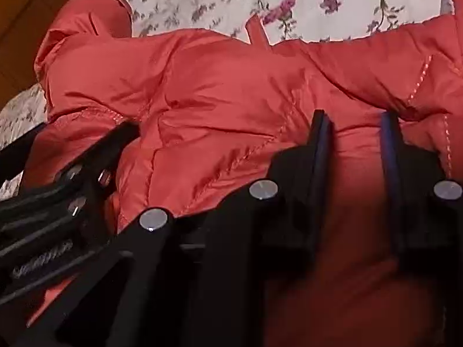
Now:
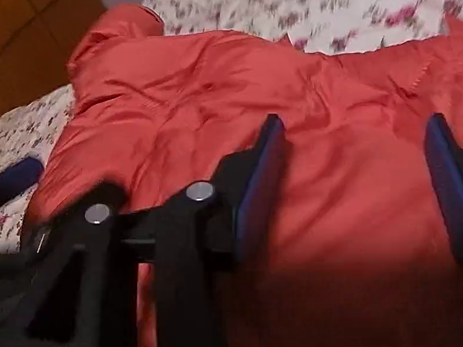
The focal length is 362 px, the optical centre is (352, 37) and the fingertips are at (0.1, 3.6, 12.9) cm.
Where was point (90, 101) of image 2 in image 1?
[56, 113]
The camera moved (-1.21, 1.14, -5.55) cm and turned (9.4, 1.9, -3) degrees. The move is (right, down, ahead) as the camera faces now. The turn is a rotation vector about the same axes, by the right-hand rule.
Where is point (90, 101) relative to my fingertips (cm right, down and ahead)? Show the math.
Match in image 1: (56, 113)
Lens distortion: too large to triangulate
Depth: about 17.4 cm
Right of the camera: about -15.8 cm
Down from the camera: about 3.9 cm
Offset = (right, down, depth) - fingertips = (-15.8, 3.9, 17.4) - (0.1, 3.6, 12.9) = (-15.9, 0.3, 4.5) cm
Between the fingers? no
